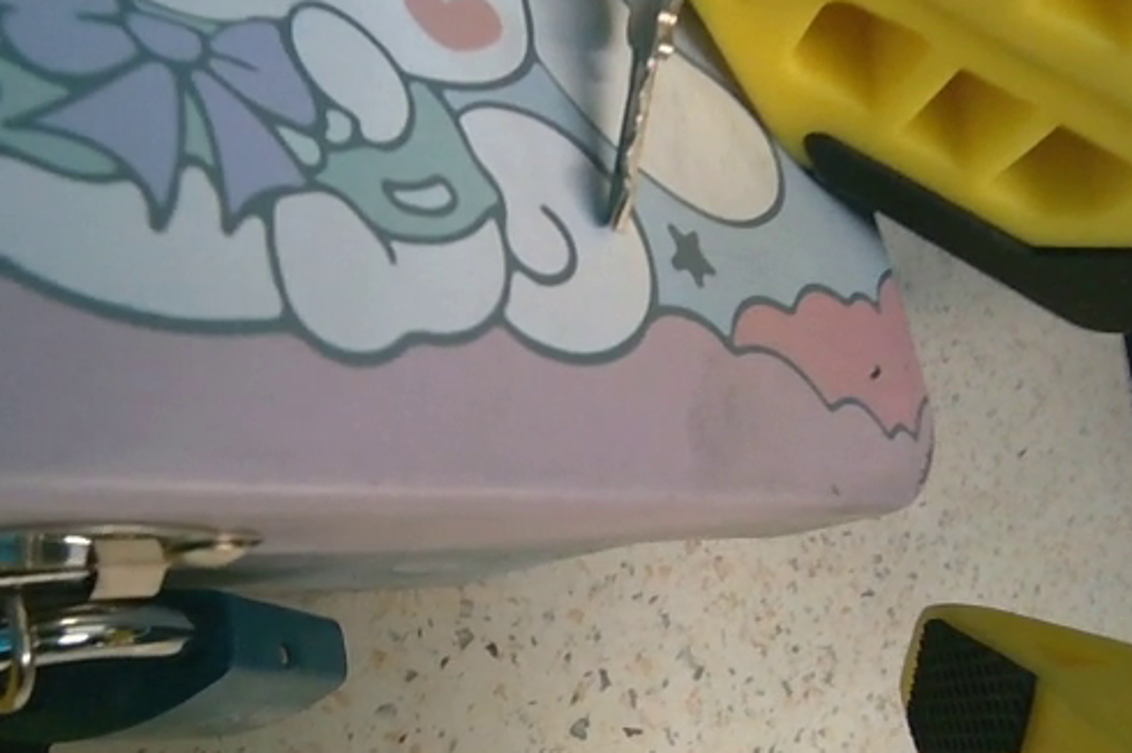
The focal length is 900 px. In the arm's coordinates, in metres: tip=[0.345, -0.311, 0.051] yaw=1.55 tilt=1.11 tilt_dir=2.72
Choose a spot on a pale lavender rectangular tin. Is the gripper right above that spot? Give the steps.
Pale lavender rectangular tin: pixel (188, 414)
Spot straight below the gripper: (296, 682)
Gap right in the picture ~ -0.046 m
Gap up in the picture ~ 0.003 m
Picture right, in the arm's axes = (cos(yaw), sin(yaw)) = (cos(1.55), sin(1.55)) = (0.021, 1.000)
Picture up, in the arm's axes = (-sin(yaw), cos(yaw)) = (-1.000, 0.021)
Move = gap right * picture right + gap up * picture up = -0.046 * (0.021, 1.000) + 0.003 * (-1.000, 0.021) = (-0.004, -0.046) m
New position = tip + move = (0.345, -0.311) + (-0.004, -0.046) = (0.341, -0.357) m
Distance to move = sqrt((-0.004)**2 + (-0.046)**2) = 0.046 m
Lined up (within 0.02 m)? 0.046 >= 0.02, so no
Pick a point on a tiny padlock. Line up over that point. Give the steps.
Tiny padlock: pixel (222, 664)
Spot straight below the gripper: (296, 682)
Gap right in the picture ~ -0.028 m
Gap up in the picture ~ -0.005 m
Picture right, in the arm's axes = (cos(yaw), sin(yaw)) = (cos(1.55), sin(1.55)) = (0.021, 1.000)
Picture up, in the arm's axes = (-sin(yaw), cos(yaw)) = (-1.000, 0.021)
Move = gap right * picture right + gap up * picture up = -0.028 * (0.021, 1.000) + (-0.005) * (-1.000, 0.021) = (0.004, -0.028) m
New position = tip + move = (0.345, -0.311) + (0.004, -0.028) = (0.349, -0.339) m
Distance to move = sqrt(0.004**2 + (-0.028)**2) = 0.028 m
Already lined up (within 0.02 m)? 0.028 >= 0.02, so no
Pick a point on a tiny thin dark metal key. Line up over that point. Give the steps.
Tiny thin dark metal key: pixel (645, 79)
Spot straight below the gripper: (296, 682)
Gap right in the picture ~ -0.015 m, after correcting for the viewing angle (in raw pixels, the point is right of the landing spot)
Gap up in the picture ~ 0.039 m
Picture right, in the arm's axes = (cos(yaw), sin(yaw)) = (cos(1.55), sin(1.55)) = (0.021, 1.000)
Picture up, in the arm's axes = (-sin(yaw), cos(yaw)) = (-1.000, 0.021)
Move = gap right * picture right + gap up * picture up = -0.015 * (0.021, 1.000) + 0.039 * (-1.000, 0.021) = (-0.039, -0.014) m
New position = tip + move = (0.345, -0.311) + (-0.039, -0.014) = (0.306, -0.325) m
Distance to move = sqrt((-0.039)**2 + (-0.014)**2) = 0.041 m
Already lined up (within 0.02 m)? 0.041 >= 0.02, so no
